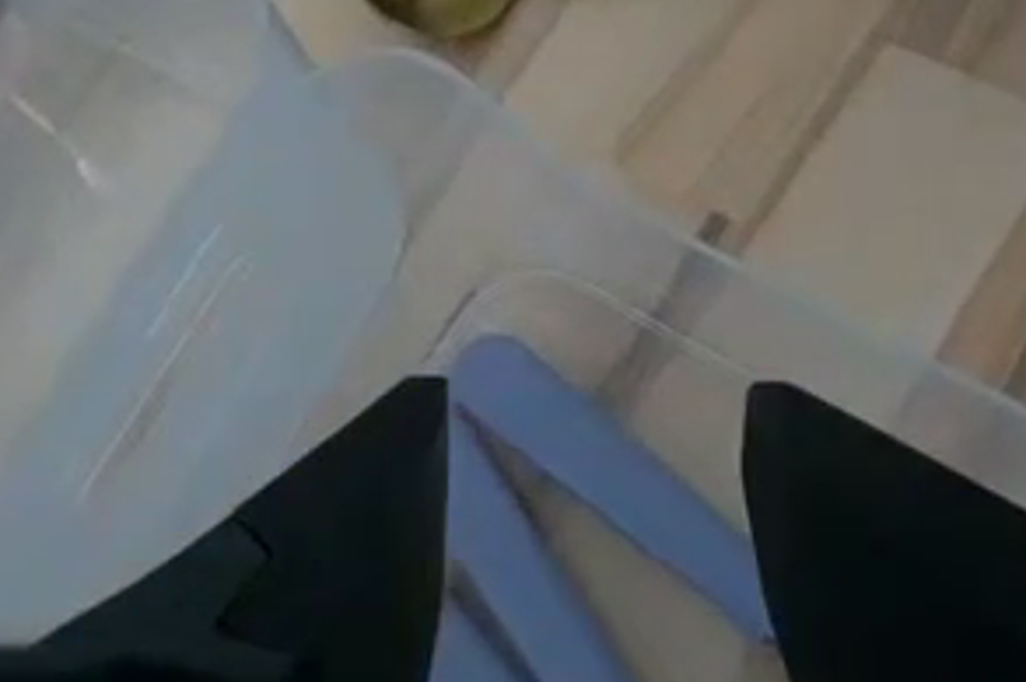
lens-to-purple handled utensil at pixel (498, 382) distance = 0.245 m
